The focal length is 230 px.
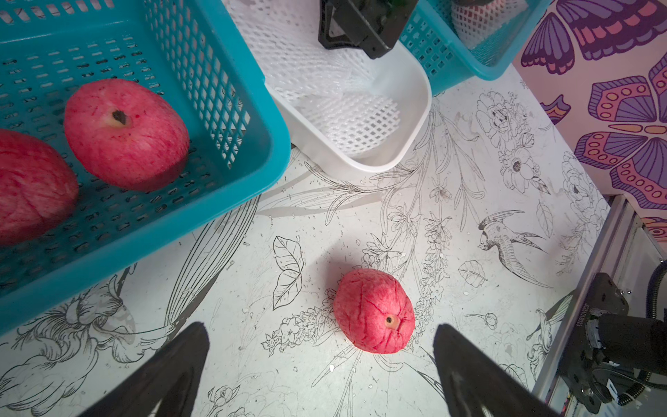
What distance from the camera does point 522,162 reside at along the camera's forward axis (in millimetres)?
402

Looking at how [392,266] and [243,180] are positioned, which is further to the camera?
[392,266]

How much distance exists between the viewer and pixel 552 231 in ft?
1.264

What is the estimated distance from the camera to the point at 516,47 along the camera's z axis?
10.55 inches

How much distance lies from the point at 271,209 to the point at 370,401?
0.682 feet

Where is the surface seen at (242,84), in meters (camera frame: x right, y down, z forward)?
(-0.052, -0.073, 0.153)

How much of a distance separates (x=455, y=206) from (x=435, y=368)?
0.193 metres

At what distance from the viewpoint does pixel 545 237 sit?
0.376 m

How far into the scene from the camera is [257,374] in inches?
8.19

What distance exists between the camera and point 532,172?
1.322 ft

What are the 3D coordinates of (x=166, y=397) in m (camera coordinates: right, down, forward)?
(-0.051, 0.059, 0.076)

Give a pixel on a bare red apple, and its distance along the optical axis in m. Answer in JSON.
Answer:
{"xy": [375, 312], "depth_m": 0.192}

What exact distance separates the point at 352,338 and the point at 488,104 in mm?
431

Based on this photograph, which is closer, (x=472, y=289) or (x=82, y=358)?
(x=82, y=358)

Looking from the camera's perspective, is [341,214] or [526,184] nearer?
[341,214]

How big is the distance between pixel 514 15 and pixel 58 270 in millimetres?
550

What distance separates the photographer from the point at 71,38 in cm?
21.4

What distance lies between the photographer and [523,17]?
0.314 meters
